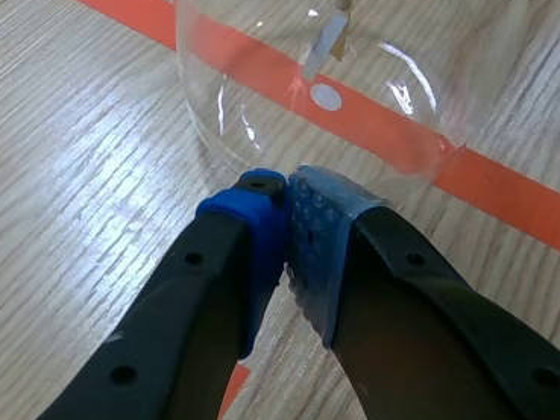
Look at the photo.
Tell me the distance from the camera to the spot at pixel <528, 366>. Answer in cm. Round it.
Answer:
8
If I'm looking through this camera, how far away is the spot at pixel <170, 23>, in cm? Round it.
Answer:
22
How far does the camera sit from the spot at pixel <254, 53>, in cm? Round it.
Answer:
21
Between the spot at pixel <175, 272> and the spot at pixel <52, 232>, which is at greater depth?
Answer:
spot at pixel <52, 232>
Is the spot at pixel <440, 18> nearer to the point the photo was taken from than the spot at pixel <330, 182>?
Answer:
no
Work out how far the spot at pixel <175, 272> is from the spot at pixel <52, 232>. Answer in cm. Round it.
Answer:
9
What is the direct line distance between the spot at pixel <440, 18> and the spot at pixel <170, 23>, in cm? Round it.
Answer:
10
